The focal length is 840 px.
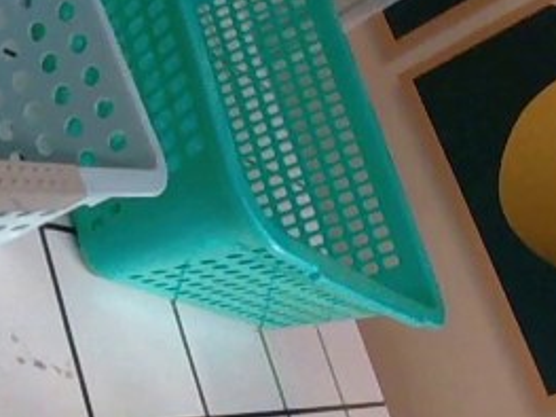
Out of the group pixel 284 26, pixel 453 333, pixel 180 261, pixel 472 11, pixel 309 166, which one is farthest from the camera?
pixel 472 11

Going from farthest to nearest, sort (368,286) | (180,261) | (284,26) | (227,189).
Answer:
(284,26) > (368,286) > (180,261) > (227,189)

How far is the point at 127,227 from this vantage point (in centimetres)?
37.7

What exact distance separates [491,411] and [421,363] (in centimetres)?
7.1

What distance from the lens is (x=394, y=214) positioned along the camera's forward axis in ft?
1.841

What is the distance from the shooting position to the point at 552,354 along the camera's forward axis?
72.4cm

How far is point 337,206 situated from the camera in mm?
575

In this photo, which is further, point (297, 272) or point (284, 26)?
point (284, 26)

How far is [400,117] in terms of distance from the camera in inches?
32.18

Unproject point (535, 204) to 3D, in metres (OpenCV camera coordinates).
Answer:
(0.215, -0.001, 0.754)

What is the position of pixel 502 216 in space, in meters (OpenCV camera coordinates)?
(0.190, 0.010, 0.763)

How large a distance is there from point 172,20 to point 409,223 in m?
0.248

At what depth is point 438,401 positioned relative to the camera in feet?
2.461

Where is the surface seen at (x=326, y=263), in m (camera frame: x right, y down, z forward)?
(0.021, 0.025, 0.376)

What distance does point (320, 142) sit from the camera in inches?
23.40

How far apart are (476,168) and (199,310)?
1.243 feet

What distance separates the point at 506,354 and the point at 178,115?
475 mm

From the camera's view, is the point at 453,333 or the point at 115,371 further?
the point at 453,333

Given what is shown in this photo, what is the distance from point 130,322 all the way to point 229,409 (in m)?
0.088

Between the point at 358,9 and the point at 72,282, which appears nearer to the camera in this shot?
the point at 72,282

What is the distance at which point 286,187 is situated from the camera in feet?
1.934

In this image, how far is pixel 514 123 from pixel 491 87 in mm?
40

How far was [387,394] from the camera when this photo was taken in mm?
766
